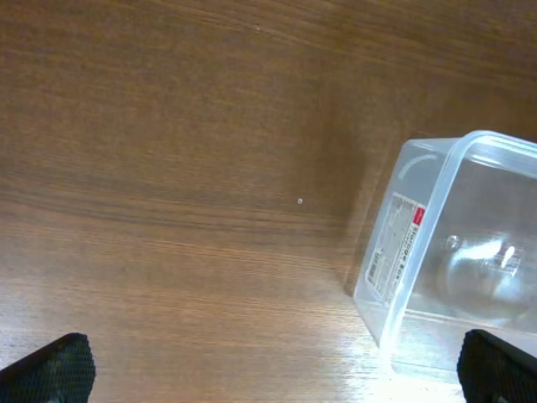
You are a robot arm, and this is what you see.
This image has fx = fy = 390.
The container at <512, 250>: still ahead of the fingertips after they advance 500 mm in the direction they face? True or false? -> False.
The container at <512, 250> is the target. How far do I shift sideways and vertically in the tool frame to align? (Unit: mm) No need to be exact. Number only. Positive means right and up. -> 237, -132
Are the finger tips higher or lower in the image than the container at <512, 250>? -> Lower.
